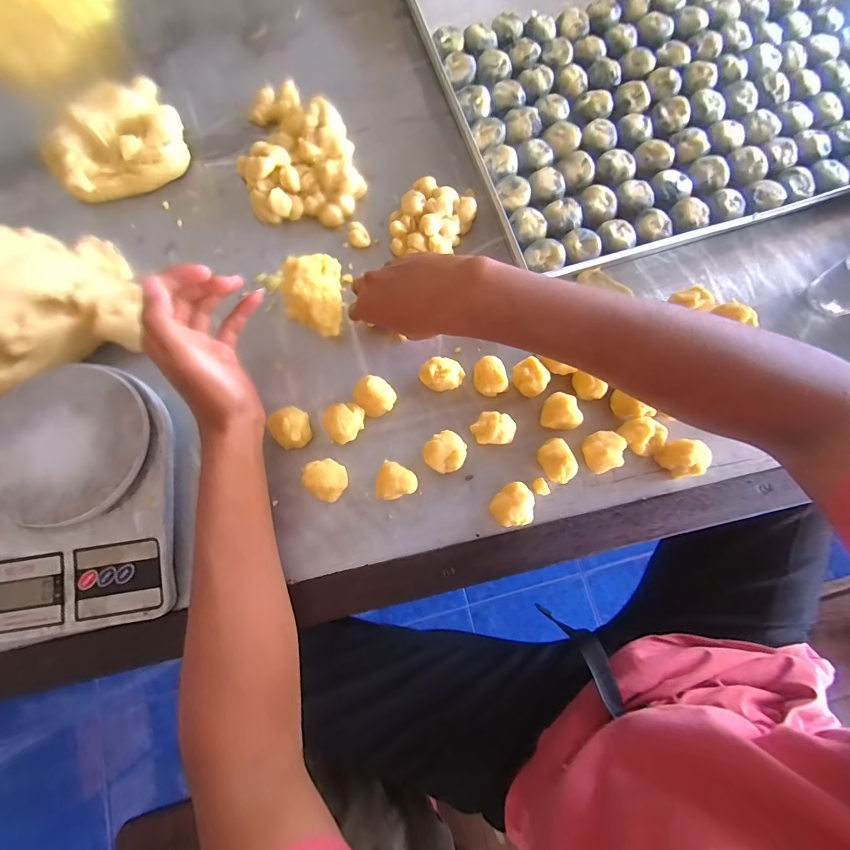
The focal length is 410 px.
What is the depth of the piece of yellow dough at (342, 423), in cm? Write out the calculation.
Edges: (320, 423), (364, 423)
Actual span ≈ 3.9 cm
Span in the image = 364 − 320 = 44 px
Distance = focal length × actual span ÷ span in the image = 410 × 3.9 ÷ 44 = 36.3 cm
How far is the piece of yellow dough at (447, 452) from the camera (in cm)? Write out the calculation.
Edges: (446, 429), (445, 474)
Actual span ≈ 4.0 cm
Span in the image = √((446 − 445)² + (474 − 429)²) = 45 px
Distance = focal length × actual span ÷ span in the image = 410 × 4.0 ÷ 45 = 36.4 cm
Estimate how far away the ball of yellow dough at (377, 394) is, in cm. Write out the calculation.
Edges: (359, 379), (389, 412)
Actual span ≈ 4.1 cm
Span in the image = √((389 − 359)² + (412 − 379)²) = 45 px
Distance = focal length × actual span ÷ span in the image = 410 × 4.1 ÷ 45 = 37.4 cm
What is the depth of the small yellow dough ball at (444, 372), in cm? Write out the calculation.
Edges: (418, 374), (465, 374)
Actual span ≈ 4.3 cm
Span in the image = 465 − 418 = 47 px
Distance = focal length × actual span ÷ span in the image = 410 × 4.3 ÷ 47 = 37.5 cm
